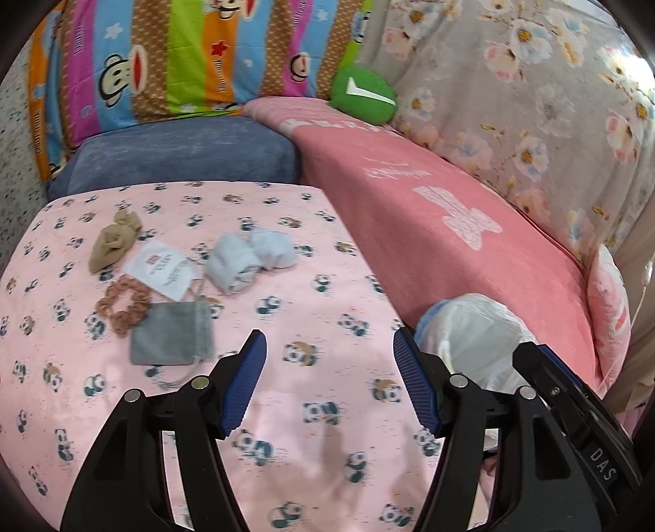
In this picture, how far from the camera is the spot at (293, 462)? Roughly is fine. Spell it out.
One hundred seventy-two millimetres

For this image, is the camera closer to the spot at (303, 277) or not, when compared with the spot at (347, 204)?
Yes

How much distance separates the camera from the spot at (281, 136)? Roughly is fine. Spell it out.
Seven hundred sixty-five millimetres

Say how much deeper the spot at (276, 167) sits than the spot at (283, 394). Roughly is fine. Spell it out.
Five hundred twenty-seven millimetres

